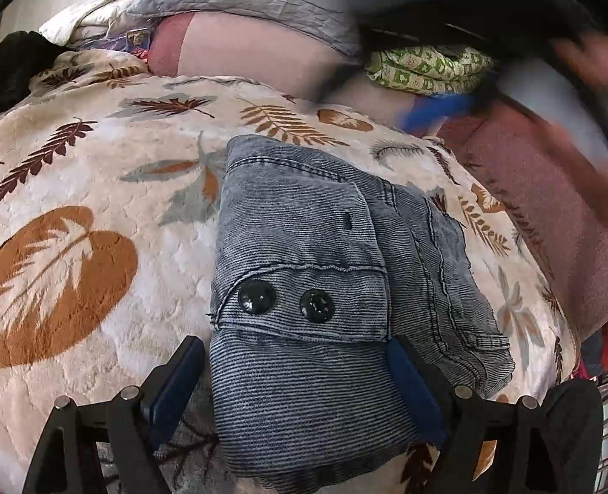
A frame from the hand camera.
### Is the point at (511,258) more than 0.53m from where the picture was taken?
no

### What distance separates the point at (244,320) from the camera?
around 0.094m

### What's the depth to the point at (425,111)?
around 0.164m

### What's the depth to the point at (296,472)?
around 0.064m

### the point at (163,239) or the point at (511,212) nearer to camera
the point at (163,239)

### So is the point at (424,257) further from the camera than 0.2m, would you say?
no

